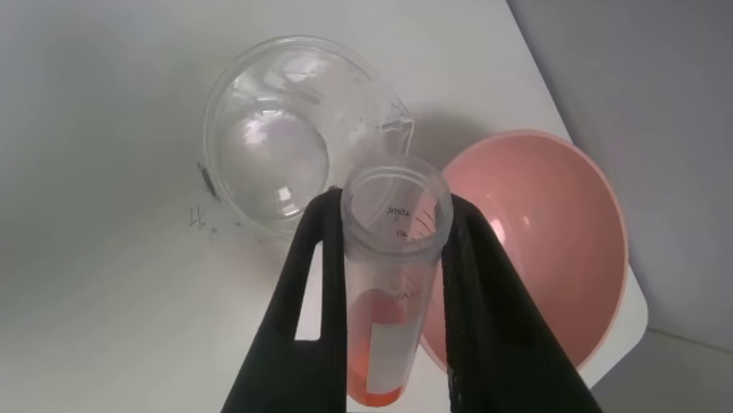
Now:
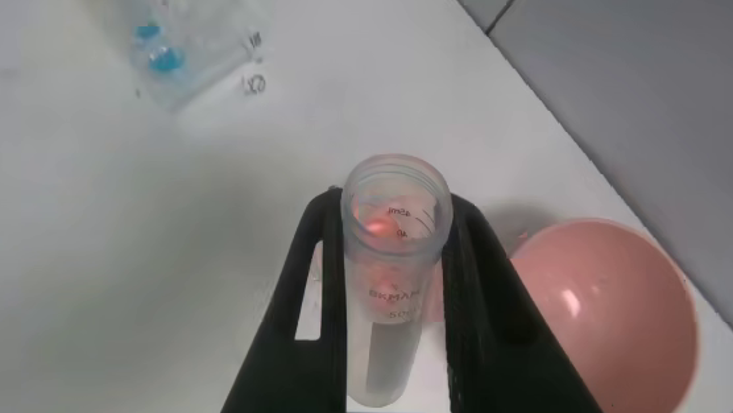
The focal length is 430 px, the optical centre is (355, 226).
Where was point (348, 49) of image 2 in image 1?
out of view
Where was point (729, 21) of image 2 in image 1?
out of view
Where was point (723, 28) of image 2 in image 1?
out of view
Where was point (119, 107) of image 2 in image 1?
out of view
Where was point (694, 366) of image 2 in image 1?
[614, 309]
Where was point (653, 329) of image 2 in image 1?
[577, 267]
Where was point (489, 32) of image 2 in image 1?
out of view
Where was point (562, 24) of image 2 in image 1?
out of view
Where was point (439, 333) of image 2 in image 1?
hidden
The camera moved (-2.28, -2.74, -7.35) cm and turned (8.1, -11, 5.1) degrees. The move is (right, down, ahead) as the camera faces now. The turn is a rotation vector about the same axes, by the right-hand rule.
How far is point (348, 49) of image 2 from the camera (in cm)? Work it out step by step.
Same point in image 1: out of view, so can't triangulate
Depth by eye ≈ 36.3 cm
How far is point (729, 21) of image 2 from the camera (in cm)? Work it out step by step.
Same point in image 1: out of view, so can't triangulate
Depth by eye ≈ 22.8 cm
